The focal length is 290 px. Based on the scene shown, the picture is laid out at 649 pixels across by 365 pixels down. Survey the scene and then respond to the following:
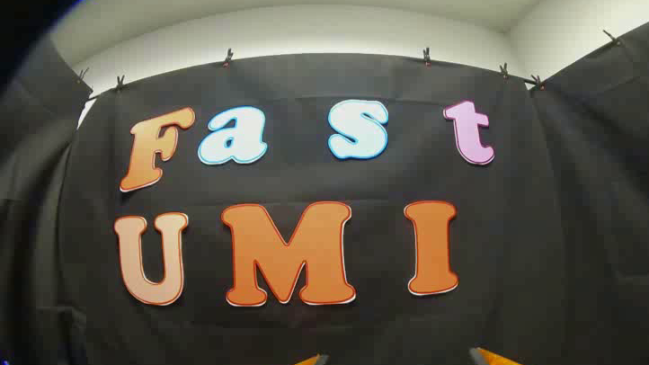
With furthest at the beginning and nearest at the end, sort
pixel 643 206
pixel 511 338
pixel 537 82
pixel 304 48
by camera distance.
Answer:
pixel 304 48
pixel 537 82
pixel 511 338
pixel 643 206

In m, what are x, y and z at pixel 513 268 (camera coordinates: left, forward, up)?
(-0.631, 0.783, -0.319)

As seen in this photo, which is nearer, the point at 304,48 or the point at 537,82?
the point at 537,82

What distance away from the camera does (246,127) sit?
1024 millimetres

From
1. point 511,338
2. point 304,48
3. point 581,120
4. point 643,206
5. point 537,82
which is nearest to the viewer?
point 643,206

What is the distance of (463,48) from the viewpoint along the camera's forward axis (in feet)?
4.94

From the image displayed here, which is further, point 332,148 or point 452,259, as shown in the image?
point 332,148

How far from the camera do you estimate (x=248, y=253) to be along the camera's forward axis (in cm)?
84.1

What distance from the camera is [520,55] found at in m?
1.48

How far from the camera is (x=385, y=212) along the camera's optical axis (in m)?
0.88

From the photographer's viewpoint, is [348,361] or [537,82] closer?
[348,361]

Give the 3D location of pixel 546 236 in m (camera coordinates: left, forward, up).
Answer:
(-0.806, 0.815, -0.201)

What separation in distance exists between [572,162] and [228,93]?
4.592 feet

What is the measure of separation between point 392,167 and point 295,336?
684mm

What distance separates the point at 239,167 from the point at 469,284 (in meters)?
0.88

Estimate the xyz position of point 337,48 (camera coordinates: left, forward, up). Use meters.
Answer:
(-0.018, 1.416, 0.843)

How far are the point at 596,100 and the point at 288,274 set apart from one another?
52.79 inches

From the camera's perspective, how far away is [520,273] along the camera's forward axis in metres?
0.77

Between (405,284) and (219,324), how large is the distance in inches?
24.01

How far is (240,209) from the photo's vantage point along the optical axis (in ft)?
2.94

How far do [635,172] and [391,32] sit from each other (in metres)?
1.53

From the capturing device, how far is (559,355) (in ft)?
2.04

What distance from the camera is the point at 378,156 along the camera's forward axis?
95.6 centimetres
